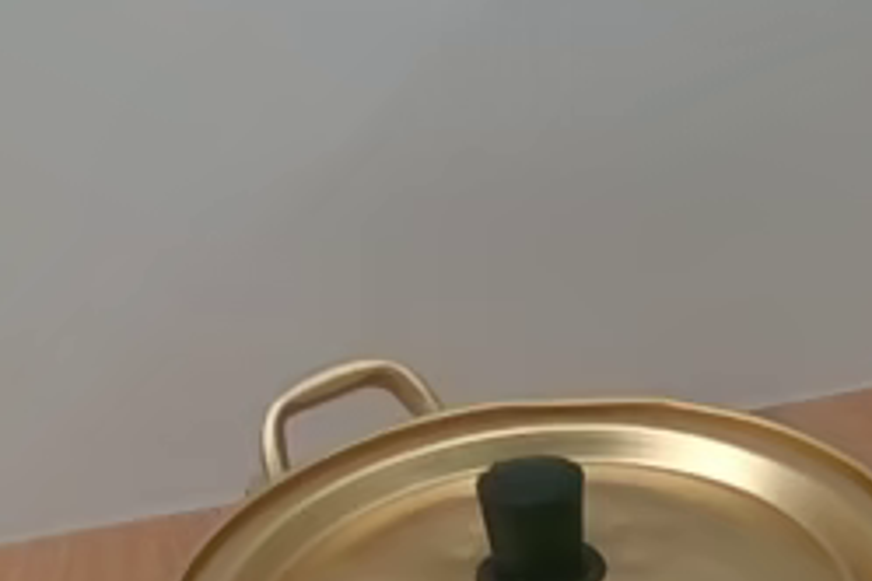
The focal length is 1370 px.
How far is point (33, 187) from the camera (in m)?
0.445
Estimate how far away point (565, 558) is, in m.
0.285
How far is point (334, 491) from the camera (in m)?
0.347
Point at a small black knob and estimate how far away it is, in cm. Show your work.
Location: (537, 533)
Edge pixels: (485, 533), (583, 533)
Apparent size = 583 - 485 = 98 px
True size ≈ 2.0 cm
Depth = focal length * true size / apparent size = 1370 * 2.0 / 98 = 28.0 cm
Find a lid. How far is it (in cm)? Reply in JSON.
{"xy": [695, 575], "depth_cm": 29.1}
